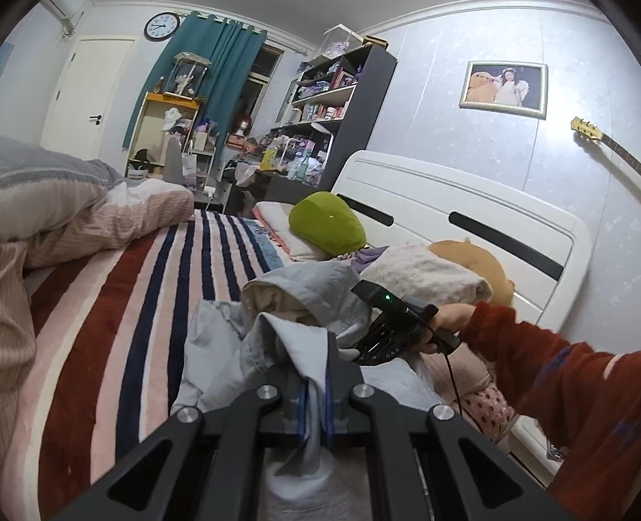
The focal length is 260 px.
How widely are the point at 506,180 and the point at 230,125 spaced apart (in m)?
2.78

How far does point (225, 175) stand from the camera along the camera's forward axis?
244.5cm

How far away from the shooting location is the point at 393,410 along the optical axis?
0.07 m

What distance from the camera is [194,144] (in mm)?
2268

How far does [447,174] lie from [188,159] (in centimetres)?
166.6

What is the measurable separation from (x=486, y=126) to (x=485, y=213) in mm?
531

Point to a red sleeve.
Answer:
(569, 381)

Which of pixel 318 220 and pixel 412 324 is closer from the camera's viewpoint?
pixel 412 324

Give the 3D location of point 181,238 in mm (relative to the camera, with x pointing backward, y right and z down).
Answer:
(-839, -500, -85)

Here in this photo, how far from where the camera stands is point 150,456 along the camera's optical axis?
0.138 ft

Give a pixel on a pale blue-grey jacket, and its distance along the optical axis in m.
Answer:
(299, 339), 0.098 m

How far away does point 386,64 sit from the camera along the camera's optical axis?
4.858ft

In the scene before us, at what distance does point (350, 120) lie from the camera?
5.158 feet

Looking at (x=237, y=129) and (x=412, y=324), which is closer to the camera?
(x=412, y=324)

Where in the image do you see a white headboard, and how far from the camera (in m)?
[463, 208], 0.947 m

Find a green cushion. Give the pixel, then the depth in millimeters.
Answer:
(328, 225), 1038 millimeters

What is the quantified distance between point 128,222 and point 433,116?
1567 millimetres

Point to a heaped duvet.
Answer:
(62,216)

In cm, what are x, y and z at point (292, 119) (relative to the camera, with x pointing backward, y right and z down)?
(-232.9, -27.0, -142.7)

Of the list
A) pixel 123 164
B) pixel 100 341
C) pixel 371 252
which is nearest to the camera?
pixel 100 341

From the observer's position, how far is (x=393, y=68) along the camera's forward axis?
4.987 feet

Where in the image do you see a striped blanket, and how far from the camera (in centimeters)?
[117, 326], 34.2 centimeters

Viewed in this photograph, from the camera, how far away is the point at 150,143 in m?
2.10
